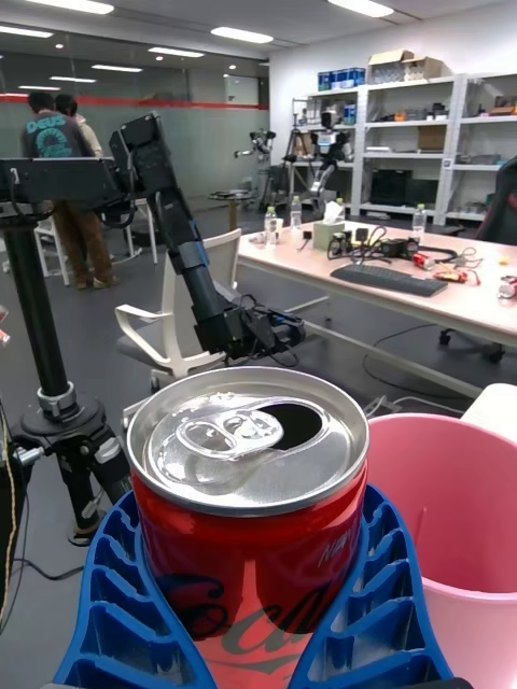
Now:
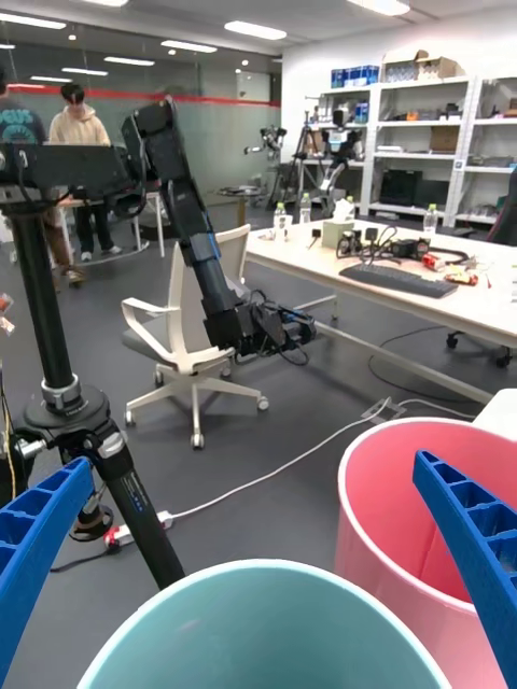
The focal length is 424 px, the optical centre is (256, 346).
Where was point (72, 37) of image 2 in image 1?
[59, 45]
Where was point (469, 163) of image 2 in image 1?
[457, 161]
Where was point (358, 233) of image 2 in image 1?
[348, 233]
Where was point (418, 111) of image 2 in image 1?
[405, 111]
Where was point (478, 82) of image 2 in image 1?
[464, 81]
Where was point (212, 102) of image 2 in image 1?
[201, 107]
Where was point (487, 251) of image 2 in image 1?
[475, 248]
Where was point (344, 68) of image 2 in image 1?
[330, 70]
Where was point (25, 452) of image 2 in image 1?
[23, 459]
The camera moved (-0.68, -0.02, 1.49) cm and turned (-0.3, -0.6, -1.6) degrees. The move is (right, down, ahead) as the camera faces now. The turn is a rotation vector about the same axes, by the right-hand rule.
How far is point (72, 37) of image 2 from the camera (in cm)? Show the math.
Same point in image 1: (59, 45)
Lens distortion: small
Corrected for the turn = (59, 45) rotated by (0.3, 0.6, 1.6) degrees = (72, 38)
Shift in y = 38 - 37 = 1 px, too small to triangulate
Depth by eye ~ 572.0 cm
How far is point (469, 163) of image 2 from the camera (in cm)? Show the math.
Same point in image 1: (457, 161)
Lens distortion: small
Corrected for the turn = (457, 161) rotated by (0.3, 0.6, 1.6) degrees = (468, 163)
Shift in x = 468 - 469 = -1 px, too small to triangulate
Depth by eye ~ 599.9 cm
